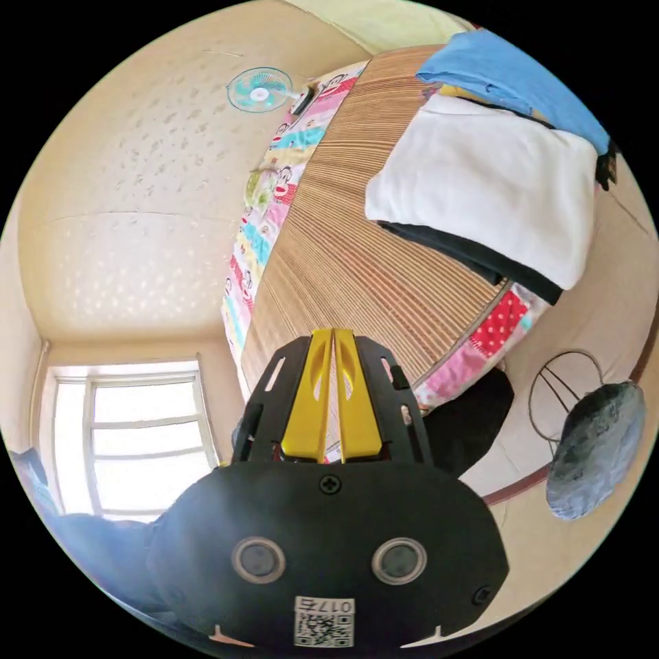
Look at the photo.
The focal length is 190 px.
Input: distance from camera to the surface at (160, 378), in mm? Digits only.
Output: 1621
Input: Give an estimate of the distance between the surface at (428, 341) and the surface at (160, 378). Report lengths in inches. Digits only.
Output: 96.3
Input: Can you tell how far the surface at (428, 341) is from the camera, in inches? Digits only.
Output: 13.9
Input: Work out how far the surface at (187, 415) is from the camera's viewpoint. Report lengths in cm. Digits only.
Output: 158.5
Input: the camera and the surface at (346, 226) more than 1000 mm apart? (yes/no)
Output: no
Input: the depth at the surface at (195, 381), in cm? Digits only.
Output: 177.3
